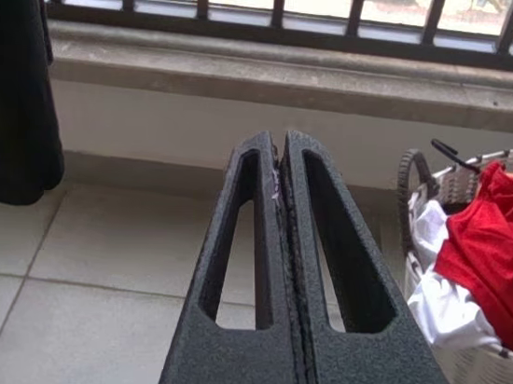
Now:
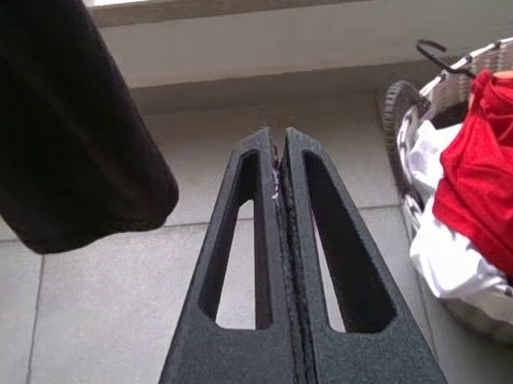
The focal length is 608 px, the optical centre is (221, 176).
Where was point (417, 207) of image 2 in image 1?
[419, 265]
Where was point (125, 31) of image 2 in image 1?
[157, 96]
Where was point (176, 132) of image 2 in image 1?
[177, 216]
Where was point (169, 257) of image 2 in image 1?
[144, 322]
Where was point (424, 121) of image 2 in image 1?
[433, 200]
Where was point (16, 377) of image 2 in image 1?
out of view
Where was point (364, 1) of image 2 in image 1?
[383, 118]
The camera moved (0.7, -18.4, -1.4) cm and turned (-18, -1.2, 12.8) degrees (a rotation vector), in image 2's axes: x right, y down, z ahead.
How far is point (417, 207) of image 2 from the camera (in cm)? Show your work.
In image 1: (419, 265)
Lens distortion: small
With the camera's turn undone = (419, 265) rotated by (18, 1.2, -12.8) degrees = (430, 25)
Disparity in y = 25 - 207 = -182 px
Pixels from centre = 25 - 176 = -151 px
Depth = (focal length * move down - pixels from centre * move ahead) / disparity = (608 * (-18.4) - (-151) * (-1.4)) / (-182) = (-11187.2 - 211.4) / (-182) = -11398.6 / (-182) = 62.6 cm
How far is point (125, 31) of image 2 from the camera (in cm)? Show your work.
In image 1: (157, 96)
Lens distortion: small
With the camera's turn undone = (157, 96) rotated by (18, 1.2, -12.8) degrees = (124, -95)
Disparity in y = -95 - 31 = -126 px
Pixels from centre = -95 - 176 = -271 px
Depth = (focal length * move down - pixels from centre * move ahead) / disparity = (608 * (-18.4) - (-271) * (-1.4)) / (-126) = (-11187.2 - 379.4) / (-126) = -11566.6 / (-126) = 91.8 cm
